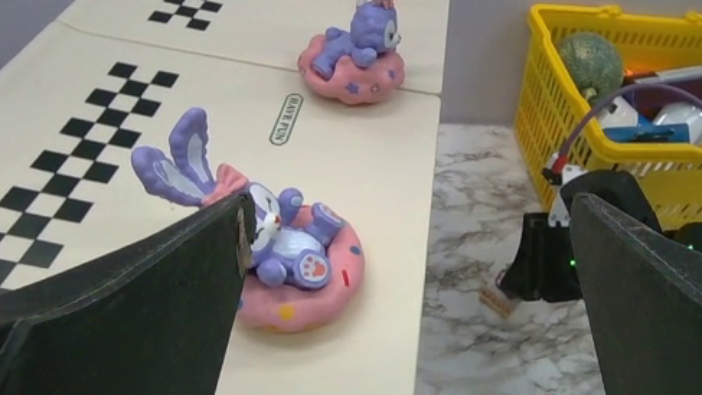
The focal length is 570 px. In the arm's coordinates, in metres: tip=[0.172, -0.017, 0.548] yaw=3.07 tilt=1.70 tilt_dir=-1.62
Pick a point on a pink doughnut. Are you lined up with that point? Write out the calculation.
Pink doughnut: pixel (284, 310)
Where the gripper would land if it went straight down: (367, 390)
Offset right in the image ≈ -0.037 m
Offset up in the image ≈ 0.021 m
Image right, in the arm's axes = (cos(yaw), sin(yaw)) = (cos(3.07), sin(3.07)) = (-0.997, 0.072)
Image up, in the arm's axes = (-sin(yaw), cos(yaw)) = (-0.072, -0.997)
Move = offset right × image right + offset up × image up = -0.037 × (-0.997, 0.072) + 0.021 × (-0.072, -0.997) = (0.035, -0.024) m
Target = tip + move = (0.172, -0.017) + (0.035, -0.024) = (0.207, -0.041) m
Distance to move = √(0.035² + (-0.024)²) = 0.042 m
Lined up (within 0.02 m)? 0.042 ≥ 0.02, so no
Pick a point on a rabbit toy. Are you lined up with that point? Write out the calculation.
Rabbit toy: pixel (371, 36)
Where the gripper would land if it went straight down: (367, 390)
Offset right in the image ≈ -0.019 m
Offset up in the image ≈ 0.175 m
Image right, in the arm's axes = (cos(yaw), sin(yaw)) = (cos(3.07), sin(3.07)) = (-0.997, 0.072)
Image up, in the arm's axes = (-sin(yaw), cos(yaw)) = (-0.072, -0.997)
Move = offset right × image right + offset up × image up = -0.019 × (-0.997, 0.072) + 0.175 × (-0.072, -0.997) = (0.006, -0.176) m
Target = tip + move = (0.172, -0.017) + (0.006, -0.176) = (0.178, -0.193) m
Distance to move = √(0.006² + (-0.176)²) = 0.176 m
Lined up (within 0.02 m)? 0.176 ≥ 0.02, so no
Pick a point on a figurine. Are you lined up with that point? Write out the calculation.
Figurine: pixel (355, 65)
Where the gripper would land if it went straight down: (367, 390)
Offset right in the image ≈ -0.025 m
Offset up in the image ≈ 0.170 m
Image right, in the arm's axes = (cos(yaw), sin(yaw)) = (cos(3.07), sin(3.07)) = (-0.997, 0.072)
Image up, in the arm's axes = (-sin(yaw), cos(yaw)) = (-0.072, -0.997)
Move = offset right × image right + offset up × image up = -0.025 × (-0.997, 0.072) + 0.170 × (-0.072, -0.997) = (0.013, -0.171) m
Target = tip + move = (0.172, -0.017) + (0.013, -0.171) = (0.185, -0.188) m
Distance to move = √(0.013² + (-0.171)²) = 0.171 m
Lined up (within 0.02 m)? 0.171 ≥ 0.02, so no
